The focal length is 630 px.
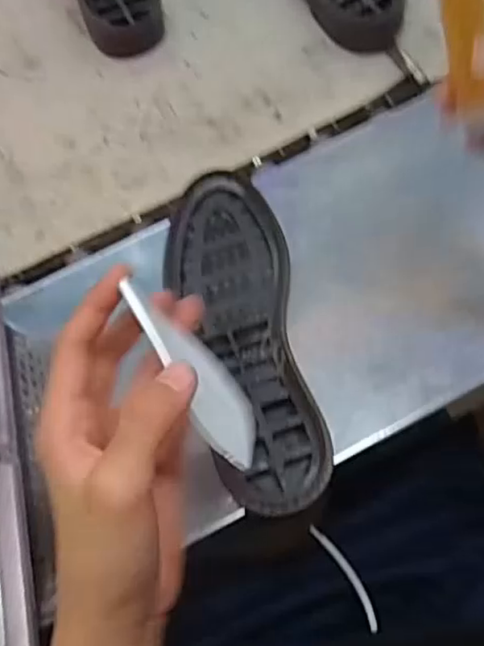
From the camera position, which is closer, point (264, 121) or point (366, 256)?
point (366, 256)

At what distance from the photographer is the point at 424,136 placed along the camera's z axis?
19.51 inches

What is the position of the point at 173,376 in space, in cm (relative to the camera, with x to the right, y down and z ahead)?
(-2.8, 2.2, 25.6)

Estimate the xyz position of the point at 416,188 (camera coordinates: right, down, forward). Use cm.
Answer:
(13.6, -10.4, 48.6)

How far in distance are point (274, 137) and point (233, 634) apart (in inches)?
15.83

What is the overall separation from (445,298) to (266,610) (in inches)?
10.20

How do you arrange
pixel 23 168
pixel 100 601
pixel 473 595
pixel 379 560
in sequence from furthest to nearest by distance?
1. pixel 23 168
2. pixel 379 560
3. pixel 473 595
4. pixel 100 601

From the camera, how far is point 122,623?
256 mm

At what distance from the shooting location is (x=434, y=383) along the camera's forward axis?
1.421 feet

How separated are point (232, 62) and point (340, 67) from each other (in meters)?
0.101

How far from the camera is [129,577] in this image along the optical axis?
0.818 ft

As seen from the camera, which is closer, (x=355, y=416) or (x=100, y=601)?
(x=100, y=601)

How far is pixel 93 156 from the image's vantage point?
56.0cm

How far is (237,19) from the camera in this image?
60.9cm

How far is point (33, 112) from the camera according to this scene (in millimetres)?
588

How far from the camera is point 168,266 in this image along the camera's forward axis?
472mm

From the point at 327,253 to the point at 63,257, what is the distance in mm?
221

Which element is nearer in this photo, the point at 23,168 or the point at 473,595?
the point at 473,595

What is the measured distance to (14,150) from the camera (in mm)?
572

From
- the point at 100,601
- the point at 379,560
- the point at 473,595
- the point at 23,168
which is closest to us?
the point at 100,601

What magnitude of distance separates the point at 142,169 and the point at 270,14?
8.04 inches

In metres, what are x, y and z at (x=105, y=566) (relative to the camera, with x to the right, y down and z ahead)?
(-0.052, 0.093, 0.240)
